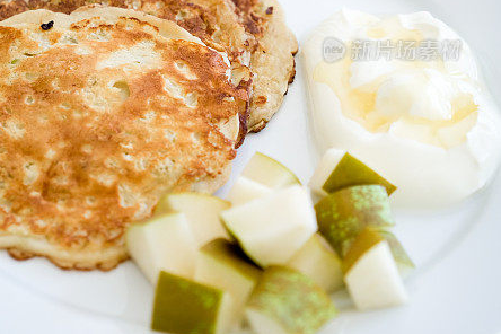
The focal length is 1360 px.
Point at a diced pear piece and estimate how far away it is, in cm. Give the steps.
Pixel: (273, 225)
Edge pixels: (236, 238), (313, 209)
Size in pixels = √((313 − 236)² + (238 − 209)²) = 82 px
Actual size ≈ 2.3 cm
Distance = focal length × actual size ÷ size in pixels = 1360 × 2.3 ÷ 82 = 38.1 cm
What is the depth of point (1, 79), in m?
0.43
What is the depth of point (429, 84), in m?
0.43
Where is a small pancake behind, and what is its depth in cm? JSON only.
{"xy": [260, 40], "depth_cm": 45.8}
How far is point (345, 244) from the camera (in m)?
0.39
